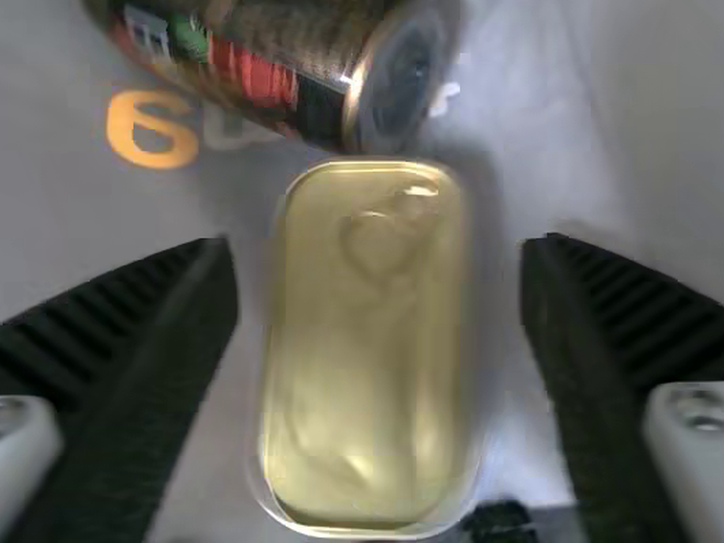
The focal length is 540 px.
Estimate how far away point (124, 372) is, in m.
0.077
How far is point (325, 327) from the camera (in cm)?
15.0
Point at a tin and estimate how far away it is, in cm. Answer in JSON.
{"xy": [369, 453], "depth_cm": 13.8}
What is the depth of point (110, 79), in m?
0.232
